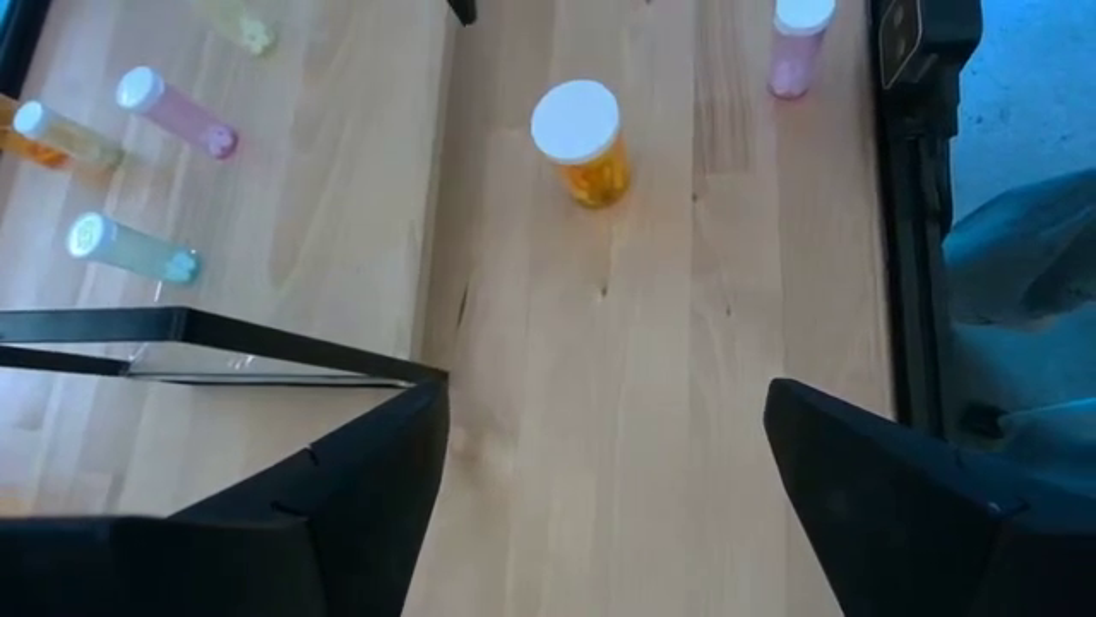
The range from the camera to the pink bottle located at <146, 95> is 31 cm.
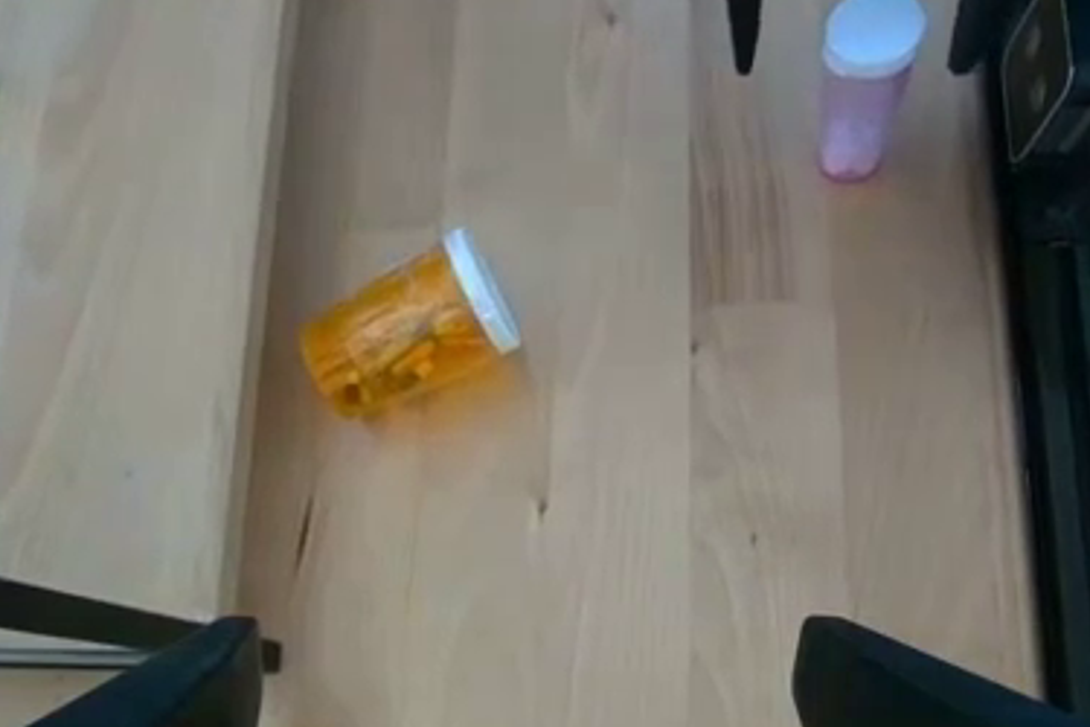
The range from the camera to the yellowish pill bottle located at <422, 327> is 31 cm.
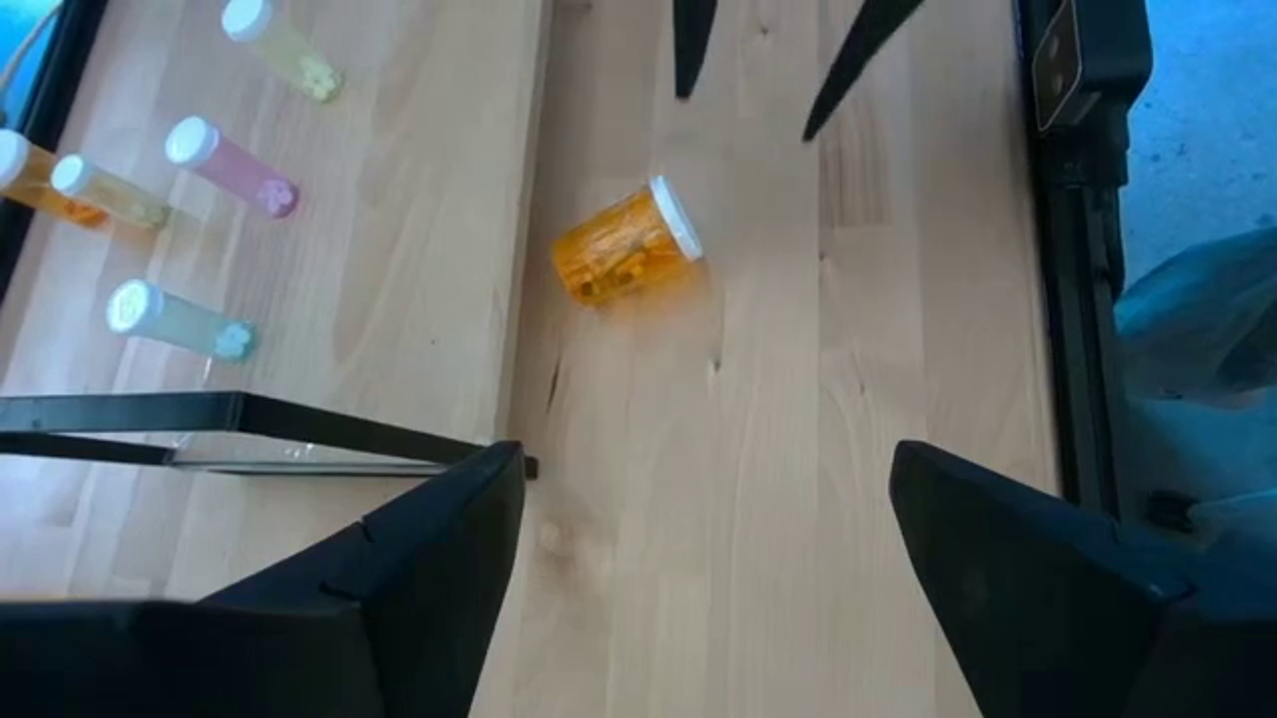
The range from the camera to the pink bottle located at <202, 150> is 32 cm.
